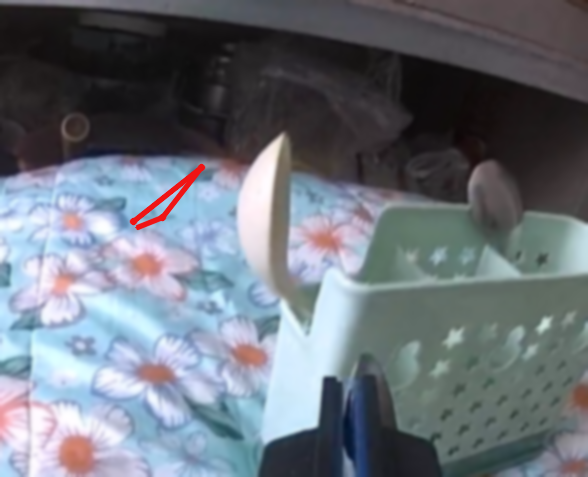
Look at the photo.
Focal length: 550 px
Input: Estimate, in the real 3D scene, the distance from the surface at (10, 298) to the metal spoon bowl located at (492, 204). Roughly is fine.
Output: ~29 cm
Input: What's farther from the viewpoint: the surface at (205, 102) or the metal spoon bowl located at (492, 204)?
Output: Farther: the surface at (205, 102)
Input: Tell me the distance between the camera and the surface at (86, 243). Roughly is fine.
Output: Depth: 37 cm.
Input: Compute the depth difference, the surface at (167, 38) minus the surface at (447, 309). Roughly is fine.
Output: 60 cm farther.
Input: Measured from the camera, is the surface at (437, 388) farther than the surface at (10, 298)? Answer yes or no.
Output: No.
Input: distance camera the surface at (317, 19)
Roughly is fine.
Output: Its depth is about 47 cm.
